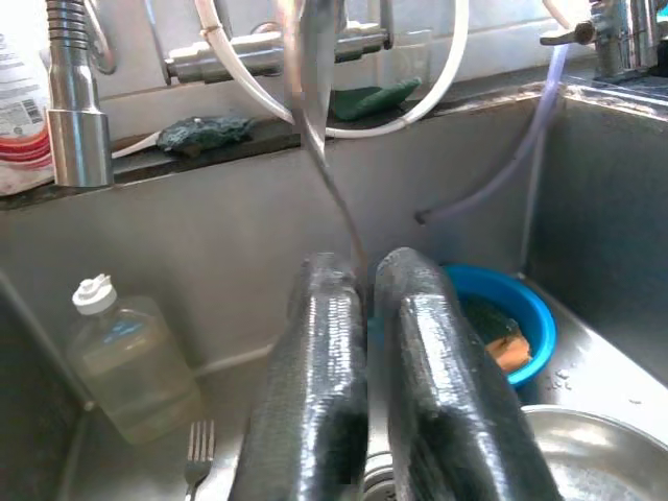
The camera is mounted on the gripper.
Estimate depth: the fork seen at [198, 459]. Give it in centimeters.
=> 34.8 centimeters
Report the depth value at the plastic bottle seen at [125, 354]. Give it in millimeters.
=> 321 millimeters
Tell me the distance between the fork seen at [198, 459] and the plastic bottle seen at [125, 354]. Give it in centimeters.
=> 11.1 centimeters
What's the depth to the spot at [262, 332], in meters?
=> 0.422 meters
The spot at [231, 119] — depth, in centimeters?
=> 34.2 centimeters
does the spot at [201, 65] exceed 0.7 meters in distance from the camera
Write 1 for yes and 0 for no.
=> 0
